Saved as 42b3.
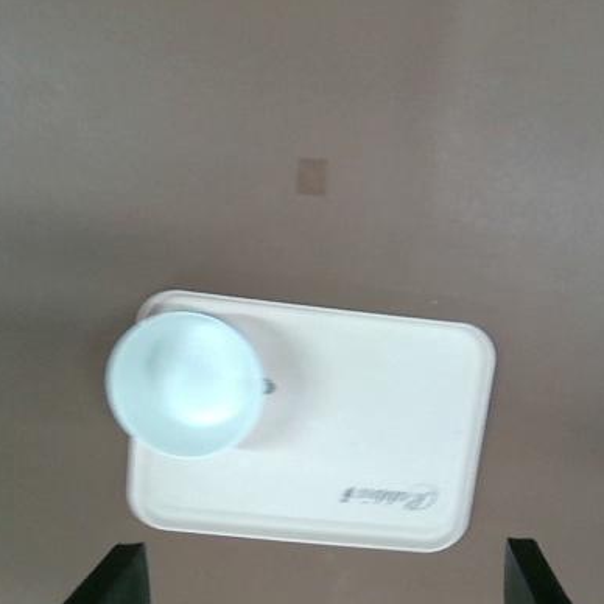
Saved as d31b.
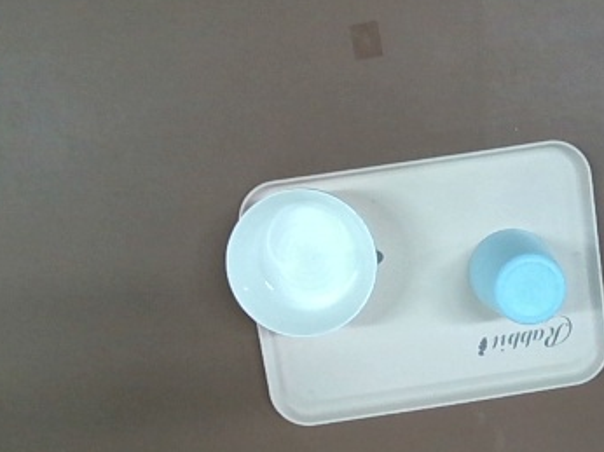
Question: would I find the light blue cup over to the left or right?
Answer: right

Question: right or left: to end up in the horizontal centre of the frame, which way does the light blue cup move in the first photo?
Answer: right

